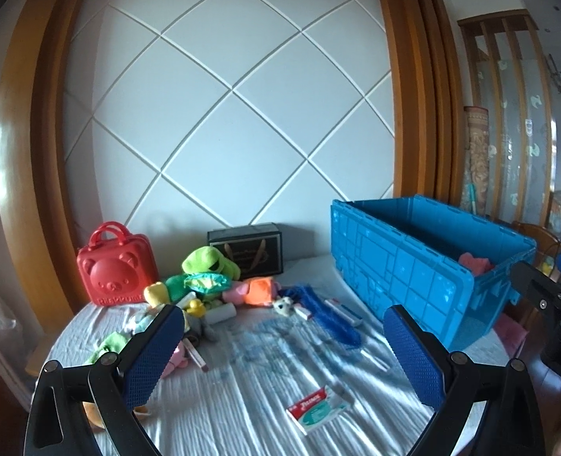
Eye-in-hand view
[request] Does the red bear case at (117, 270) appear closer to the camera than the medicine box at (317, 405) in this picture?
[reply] no
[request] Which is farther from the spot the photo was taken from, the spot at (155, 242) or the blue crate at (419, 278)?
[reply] the spot at (155, 242)
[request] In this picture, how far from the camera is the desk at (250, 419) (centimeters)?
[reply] 37.7 centimeters
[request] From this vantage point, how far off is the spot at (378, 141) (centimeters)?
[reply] 104.9 centimeters
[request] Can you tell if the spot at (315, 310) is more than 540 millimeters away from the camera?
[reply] yes
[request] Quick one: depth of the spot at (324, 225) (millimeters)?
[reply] 1103 millimeters
